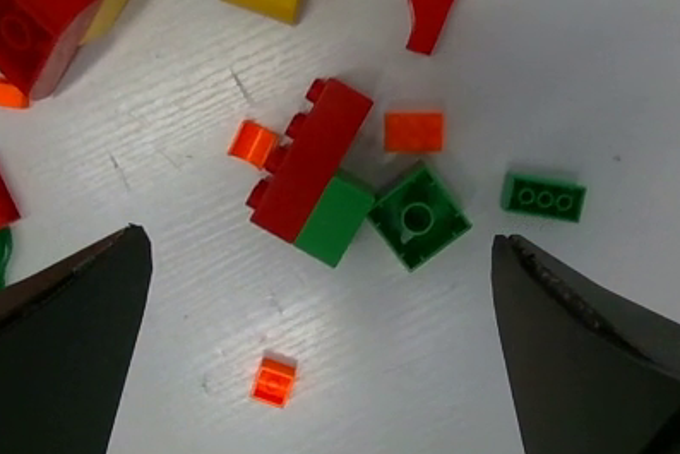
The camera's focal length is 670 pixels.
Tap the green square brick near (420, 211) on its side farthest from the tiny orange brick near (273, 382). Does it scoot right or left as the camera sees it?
Left.

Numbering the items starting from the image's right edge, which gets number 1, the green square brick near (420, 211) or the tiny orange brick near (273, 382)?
The green square brick.

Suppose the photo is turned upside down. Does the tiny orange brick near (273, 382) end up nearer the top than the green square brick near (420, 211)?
Yes.

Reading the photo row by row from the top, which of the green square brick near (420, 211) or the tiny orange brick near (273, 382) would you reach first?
The green square brick.

